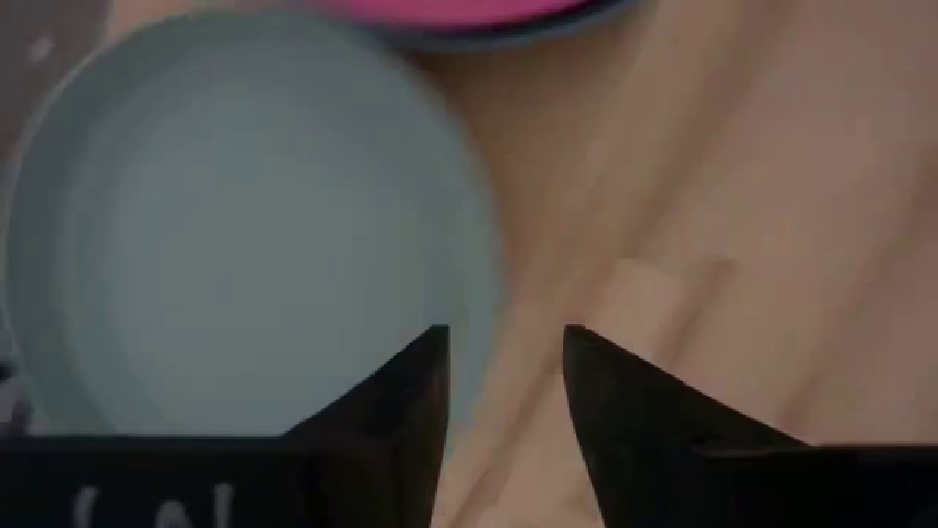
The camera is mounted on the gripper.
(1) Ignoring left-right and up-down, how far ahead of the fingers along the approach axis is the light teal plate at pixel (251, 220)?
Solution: about 225 mm
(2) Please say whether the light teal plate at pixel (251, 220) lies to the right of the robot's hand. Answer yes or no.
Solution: no
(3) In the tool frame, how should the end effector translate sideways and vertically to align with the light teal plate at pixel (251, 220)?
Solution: left 166 mm, then down 26 mm
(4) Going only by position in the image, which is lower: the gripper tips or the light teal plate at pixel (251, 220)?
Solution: the gripper tips
